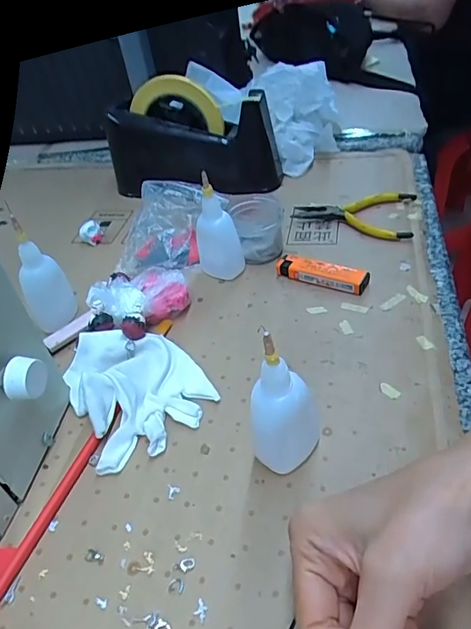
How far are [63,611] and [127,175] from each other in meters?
0.514

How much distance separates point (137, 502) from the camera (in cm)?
29.9

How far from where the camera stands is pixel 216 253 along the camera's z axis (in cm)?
44.5

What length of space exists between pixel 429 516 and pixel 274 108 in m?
0.573

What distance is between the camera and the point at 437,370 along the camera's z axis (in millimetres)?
345

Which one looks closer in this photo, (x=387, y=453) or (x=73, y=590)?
(x=73, y=590)

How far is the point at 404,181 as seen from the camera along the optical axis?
0.586 meters

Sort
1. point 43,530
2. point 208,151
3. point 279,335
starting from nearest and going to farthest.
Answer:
point 43,530 < point 279,335 < point 208,151

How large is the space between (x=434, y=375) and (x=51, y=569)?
0.898 ft

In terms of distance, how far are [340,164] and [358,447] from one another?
423mm

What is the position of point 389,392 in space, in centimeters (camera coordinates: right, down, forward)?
(10.6, 5.3, 33.2)

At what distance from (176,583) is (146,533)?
35 millimetres

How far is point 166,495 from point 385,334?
0.659 ft

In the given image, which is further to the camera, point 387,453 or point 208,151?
point 208,151

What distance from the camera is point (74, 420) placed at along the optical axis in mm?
353

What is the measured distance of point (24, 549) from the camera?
0.930 feet

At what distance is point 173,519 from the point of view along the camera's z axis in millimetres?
287

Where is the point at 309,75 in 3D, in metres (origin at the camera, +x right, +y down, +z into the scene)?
(0.096, -0.312, 0.631)

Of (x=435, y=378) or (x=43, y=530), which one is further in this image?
(x=435, y=378)

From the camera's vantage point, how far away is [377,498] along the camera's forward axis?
21.0 cm

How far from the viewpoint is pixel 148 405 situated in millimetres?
340

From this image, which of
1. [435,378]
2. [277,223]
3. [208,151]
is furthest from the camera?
[208,151]

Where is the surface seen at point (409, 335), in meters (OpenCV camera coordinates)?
(0.134, 0.016, 0.372)
